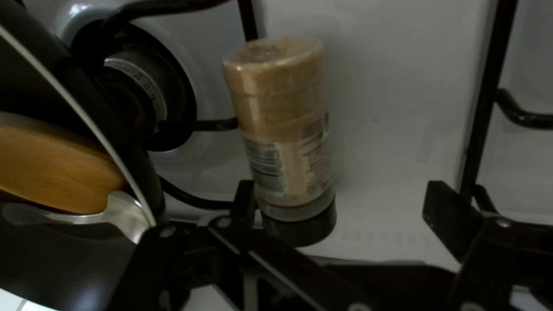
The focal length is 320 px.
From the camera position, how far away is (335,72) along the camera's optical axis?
16.9 cm

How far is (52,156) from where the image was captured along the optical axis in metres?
0.168

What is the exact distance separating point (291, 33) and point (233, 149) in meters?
0.091

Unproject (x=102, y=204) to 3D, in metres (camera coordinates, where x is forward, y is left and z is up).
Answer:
(0.189, 0.105, -0.028)

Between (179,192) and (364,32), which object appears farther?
(179,192)

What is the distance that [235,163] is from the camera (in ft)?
0.754

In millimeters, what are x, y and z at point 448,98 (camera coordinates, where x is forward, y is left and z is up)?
(158, -84, 29)

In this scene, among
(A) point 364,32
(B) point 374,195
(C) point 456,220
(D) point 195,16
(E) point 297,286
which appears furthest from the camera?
(B) point 374,195

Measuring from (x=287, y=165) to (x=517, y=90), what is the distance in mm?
114

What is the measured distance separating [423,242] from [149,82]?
207 mm

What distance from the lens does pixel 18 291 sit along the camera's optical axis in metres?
0.248

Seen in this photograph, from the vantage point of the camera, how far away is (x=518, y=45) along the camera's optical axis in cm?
14.0

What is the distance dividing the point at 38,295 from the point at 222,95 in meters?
0.220

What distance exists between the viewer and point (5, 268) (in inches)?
9.87

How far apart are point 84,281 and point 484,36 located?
30.9 cm

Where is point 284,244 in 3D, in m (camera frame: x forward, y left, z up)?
(0.097, -0.002, -0.027)

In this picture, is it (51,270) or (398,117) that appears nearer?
(398,117)

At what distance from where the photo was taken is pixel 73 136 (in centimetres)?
16.6

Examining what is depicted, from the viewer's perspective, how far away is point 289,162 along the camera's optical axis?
0.155 m

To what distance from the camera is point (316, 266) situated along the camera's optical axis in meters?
0.087

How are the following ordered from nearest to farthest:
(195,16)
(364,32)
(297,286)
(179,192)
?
(297,286) → (364,32) → (195,16) → (179,192)

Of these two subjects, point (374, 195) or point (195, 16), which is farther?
point (374, 195)

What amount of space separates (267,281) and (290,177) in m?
0.078
